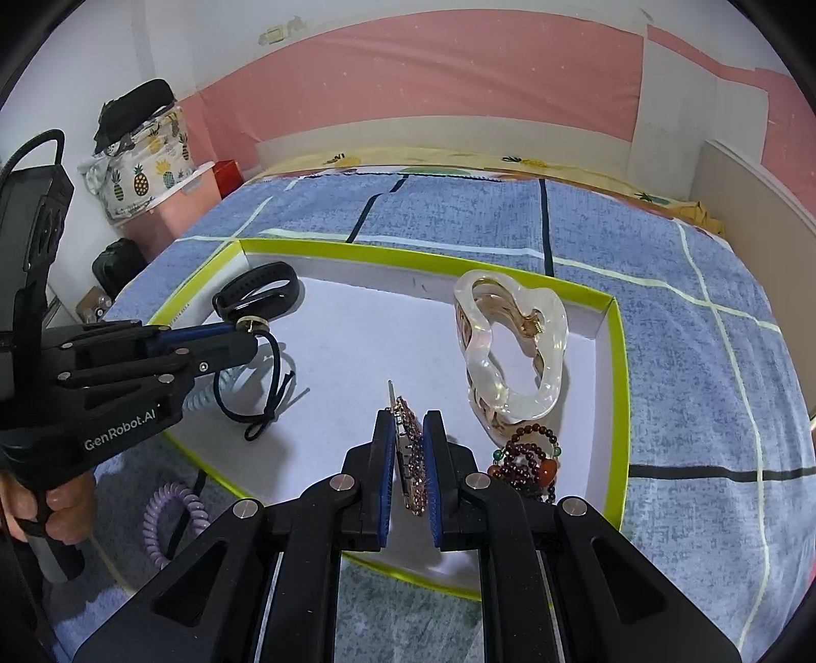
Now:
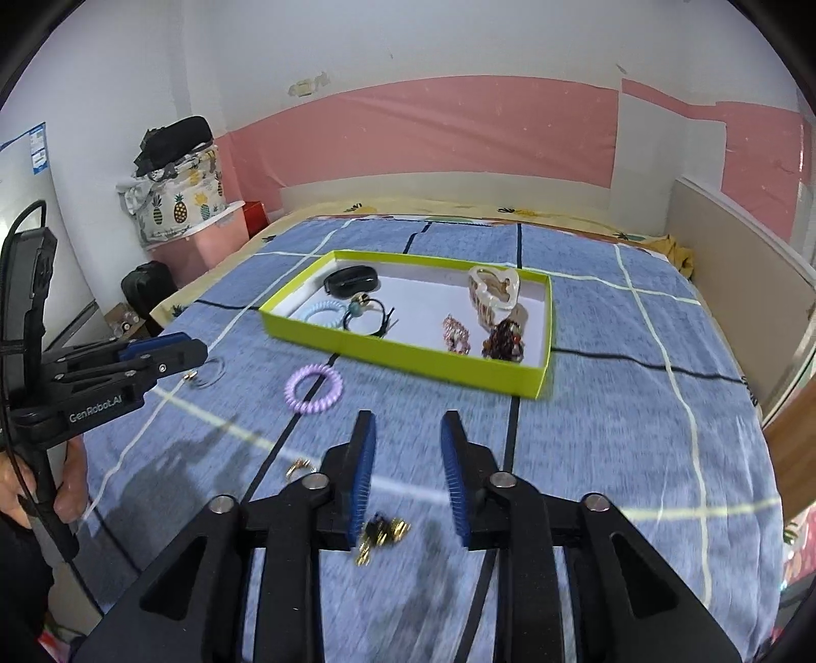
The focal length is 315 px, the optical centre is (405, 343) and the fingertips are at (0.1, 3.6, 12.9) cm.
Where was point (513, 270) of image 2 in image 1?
[545, 278]
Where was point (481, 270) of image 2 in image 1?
[482, 280]
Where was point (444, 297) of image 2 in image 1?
[410, 326]
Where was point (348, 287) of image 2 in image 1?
[246, 309]
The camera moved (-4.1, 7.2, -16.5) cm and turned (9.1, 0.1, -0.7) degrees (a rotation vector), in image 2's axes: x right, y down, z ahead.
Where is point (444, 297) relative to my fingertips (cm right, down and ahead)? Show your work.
Match in image 1: (410, 326)
Lens distortion: small
With the camera's turn undone = (410, 326) rotated by (-9.1, -0.1, 0.7) degrees = (409, 376)
Parallax in y = 376 - 297 = 79 px
Pixels from centre = 376 - 343 = 33 px
Depth = (focal length × move down - pixels from centre × move ahead) / parallax = (315 × 7.2 - 33 × (-16.5)) / 79 = (2268 - (-544.5)) / 79 = 2812.5 / 79 = 35.6 cm
Right of the camera = (x - centre x) × depth / focal length = (444 - 405) × 35.6 / 315 = 4.4 cm
Down from the camera = (y - centre y) × depth / focal length = (297 - 343) × 35.6 / 315 = -5.2 cm
From the fingertips = (right, down, depth) - fingertips = (4.4, -5.2, 35.6) - (0.1, 3.6, 12.9) = (4.3, -8.8, 22.7) cm
Between the fingers? no
